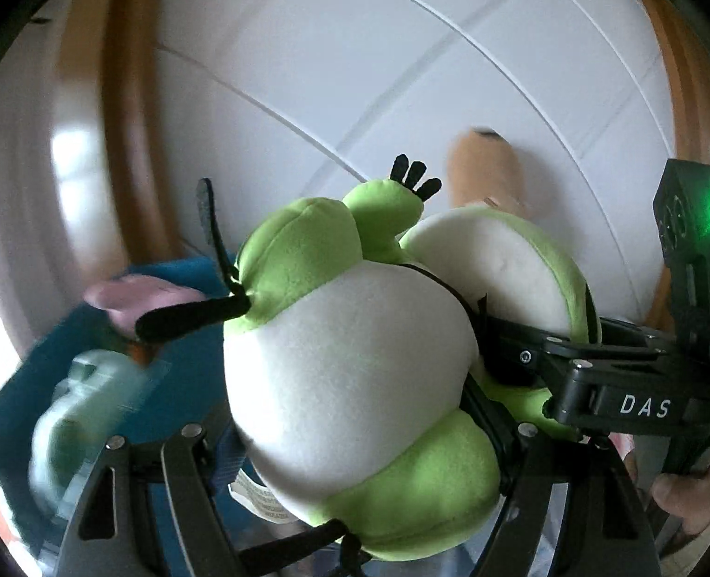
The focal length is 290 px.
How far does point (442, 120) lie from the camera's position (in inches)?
19.87

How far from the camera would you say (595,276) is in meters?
0.611

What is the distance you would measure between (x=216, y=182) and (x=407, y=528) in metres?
0.722

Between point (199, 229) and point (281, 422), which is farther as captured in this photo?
point (199, 229)

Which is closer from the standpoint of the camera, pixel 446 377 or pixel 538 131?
pixel 446 377

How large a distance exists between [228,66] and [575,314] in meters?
0.754

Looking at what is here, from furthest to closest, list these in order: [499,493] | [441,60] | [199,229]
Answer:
[199,229]
[441,60]
[499,493]

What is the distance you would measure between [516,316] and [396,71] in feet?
1.918

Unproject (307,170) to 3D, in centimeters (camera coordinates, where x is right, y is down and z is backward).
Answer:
(-10.4, -25.8, -58.2)

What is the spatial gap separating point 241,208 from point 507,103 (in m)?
0.665

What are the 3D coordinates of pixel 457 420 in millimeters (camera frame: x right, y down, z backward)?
(32, 41, -77)

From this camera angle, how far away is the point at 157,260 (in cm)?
59.3

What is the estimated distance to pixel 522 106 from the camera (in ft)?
1.500

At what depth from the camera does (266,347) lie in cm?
8.1

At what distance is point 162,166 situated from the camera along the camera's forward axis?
20.68 inches

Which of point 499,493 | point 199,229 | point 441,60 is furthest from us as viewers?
point 199,229

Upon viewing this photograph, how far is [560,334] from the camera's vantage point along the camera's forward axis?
0.326 feet

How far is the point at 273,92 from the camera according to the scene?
500 mm

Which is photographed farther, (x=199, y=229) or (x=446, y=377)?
(x=199, y=229)

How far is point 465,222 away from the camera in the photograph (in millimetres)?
139

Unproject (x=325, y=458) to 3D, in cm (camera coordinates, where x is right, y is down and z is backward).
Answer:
(-0.8, 4.7, -6.9)

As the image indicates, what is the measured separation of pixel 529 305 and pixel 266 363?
0.106 meters

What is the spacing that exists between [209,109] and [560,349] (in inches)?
29.65
